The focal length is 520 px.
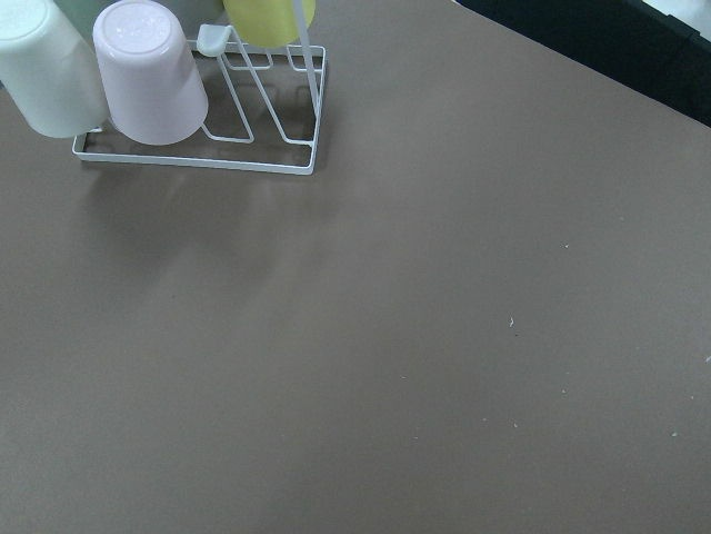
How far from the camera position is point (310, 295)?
0.46m

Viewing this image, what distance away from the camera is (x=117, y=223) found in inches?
18.80

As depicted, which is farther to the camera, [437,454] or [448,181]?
[448,181]

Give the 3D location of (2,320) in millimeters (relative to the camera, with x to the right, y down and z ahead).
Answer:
(-313, 45, 457)

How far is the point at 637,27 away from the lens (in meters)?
0.48

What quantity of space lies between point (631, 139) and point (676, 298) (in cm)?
15.3

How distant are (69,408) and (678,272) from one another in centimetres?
53.6

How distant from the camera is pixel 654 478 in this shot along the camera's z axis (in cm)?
40.8

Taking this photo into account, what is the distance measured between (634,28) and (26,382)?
2.082 feet

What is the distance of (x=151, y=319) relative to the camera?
0.45m

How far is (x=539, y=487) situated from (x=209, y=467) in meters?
0.27

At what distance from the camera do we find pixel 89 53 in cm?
37.1

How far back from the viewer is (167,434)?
42.8cm

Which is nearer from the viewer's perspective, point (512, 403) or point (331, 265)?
point (512, 403)

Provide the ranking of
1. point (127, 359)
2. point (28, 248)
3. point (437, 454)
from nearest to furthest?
point (437, 454) → point (127, 359) → point (28, 248)

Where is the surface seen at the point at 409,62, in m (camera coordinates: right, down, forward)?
(0.053, -0.205, 0.512)

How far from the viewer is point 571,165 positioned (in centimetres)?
47.9

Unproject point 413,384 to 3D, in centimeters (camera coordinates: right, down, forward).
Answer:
(4.8, 9.6, 43.3)

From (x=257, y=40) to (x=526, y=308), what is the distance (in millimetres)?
320

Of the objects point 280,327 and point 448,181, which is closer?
point 280,327

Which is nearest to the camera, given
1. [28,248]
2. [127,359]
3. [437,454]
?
[437,454]

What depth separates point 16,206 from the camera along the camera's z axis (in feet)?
1.59

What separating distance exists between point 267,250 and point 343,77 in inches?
7.50
